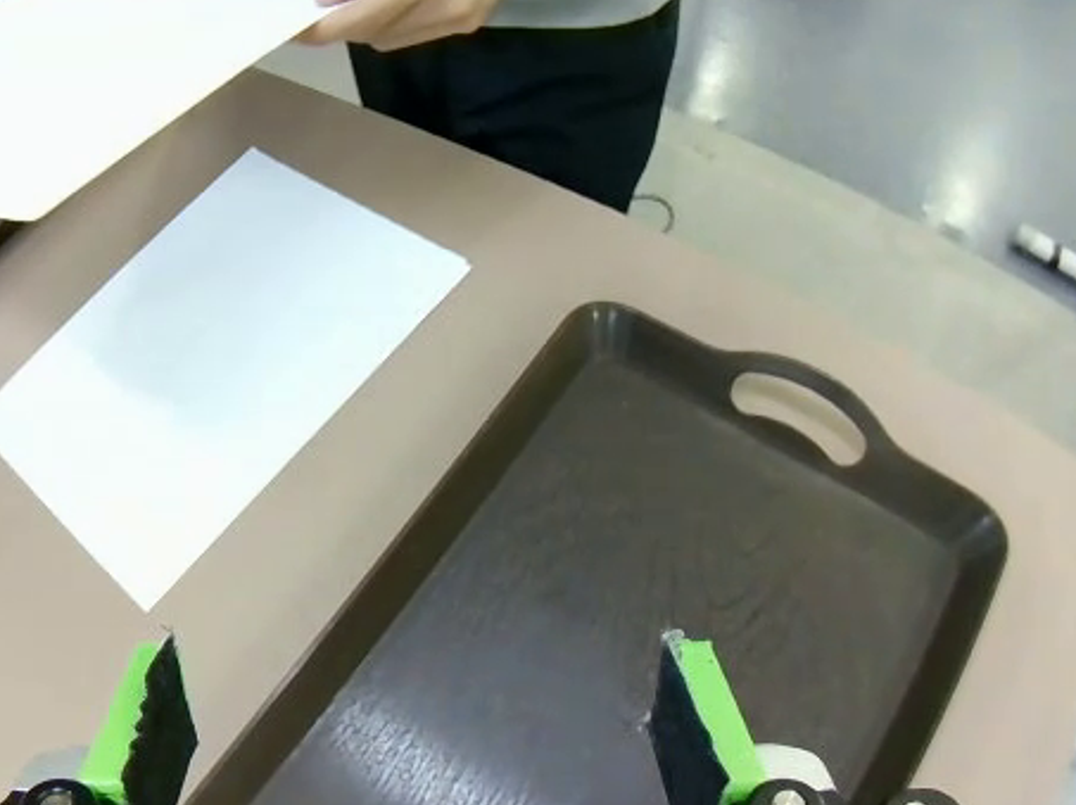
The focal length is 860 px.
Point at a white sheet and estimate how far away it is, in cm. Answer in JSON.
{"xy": [146, 423], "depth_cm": 53.0}
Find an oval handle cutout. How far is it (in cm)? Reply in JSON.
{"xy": [763, 395], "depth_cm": 46.4}
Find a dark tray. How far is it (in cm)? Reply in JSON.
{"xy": [447, 780], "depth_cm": 39.2}
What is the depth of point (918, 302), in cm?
149.1
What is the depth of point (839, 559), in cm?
41.5
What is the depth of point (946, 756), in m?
0.358
